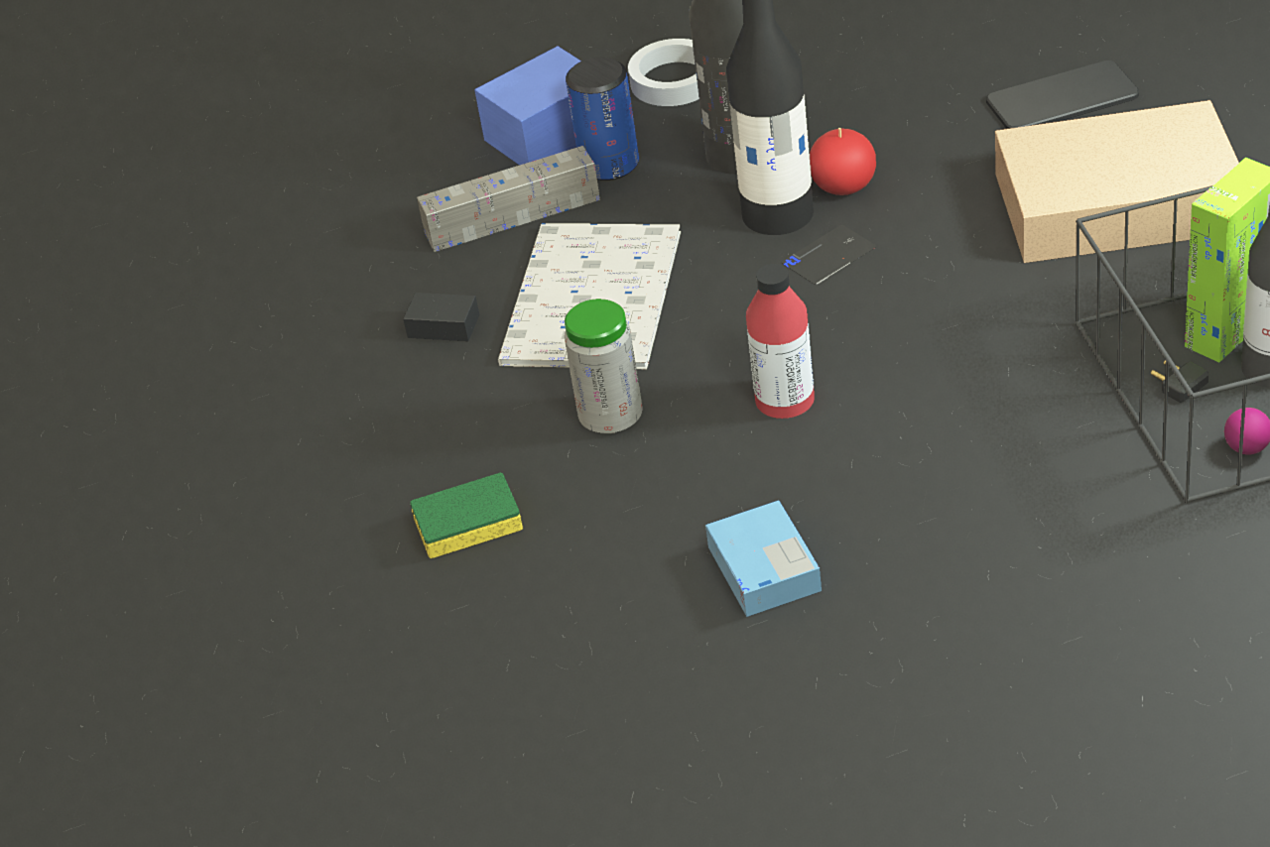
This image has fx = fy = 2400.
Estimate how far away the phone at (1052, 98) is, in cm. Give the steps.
True span ≈ 15.5 cm
Opposite edges: (996, 115), (1128, 77)
Span in pixels = √((1128 − 996)² + (115 − 77)²) = 137 px
Depth = focal length × true span ÷ span in pixels = 2400 × 15.5 ÷ 137 = 271.5 cm
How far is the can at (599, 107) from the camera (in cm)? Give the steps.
True span ≈ 13.4 cm
Opposite edges: (593, 57), (610, 180)
Span in pixels = √((610 − 593)² + (180 − 57)²) = 124 px
Depth = focal length × true span ÷ span in pixels = 2400 × 13.4 ÷ 124 = 259.4 cm
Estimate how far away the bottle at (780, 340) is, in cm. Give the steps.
True span ≈ 5.6 cm
Opposite edges: (749, 343), (808, 338)
Span in pixels = √((808 − 749)² + (343 − 338)²) = 59 px
Depth = focal length × true span ÷ span in pixels = 2400 × 5.6 ÷ 59 = 227.8 cm
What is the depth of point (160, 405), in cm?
242.5
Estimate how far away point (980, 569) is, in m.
2.12
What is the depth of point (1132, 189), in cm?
240.4
